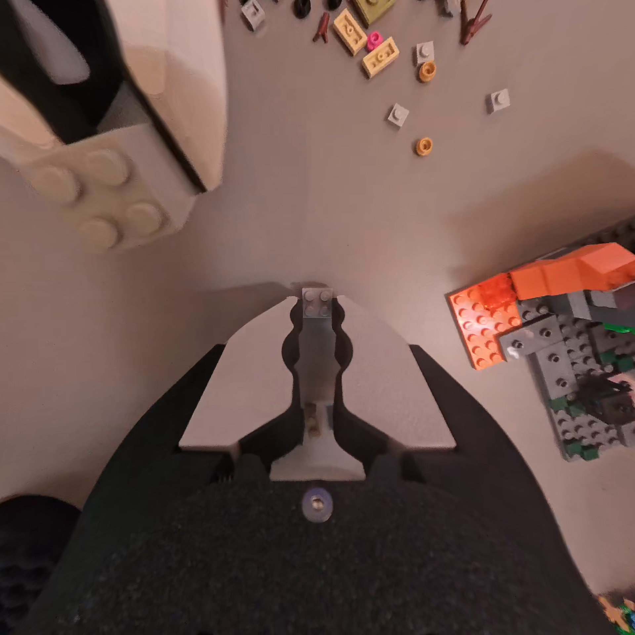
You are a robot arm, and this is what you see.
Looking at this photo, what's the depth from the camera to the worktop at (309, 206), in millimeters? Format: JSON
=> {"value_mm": 146}
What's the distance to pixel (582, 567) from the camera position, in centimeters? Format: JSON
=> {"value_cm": 18.2}
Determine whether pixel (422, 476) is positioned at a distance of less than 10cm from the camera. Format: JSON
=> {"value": true}
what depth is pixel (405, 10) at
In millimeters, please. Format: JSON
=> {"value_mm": 129}
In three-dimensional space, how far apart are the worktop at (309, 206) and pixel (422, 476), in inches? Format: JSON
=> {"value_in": 5.2}
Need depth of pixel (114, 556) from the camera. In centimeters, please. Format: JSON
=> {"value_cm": 4.3}
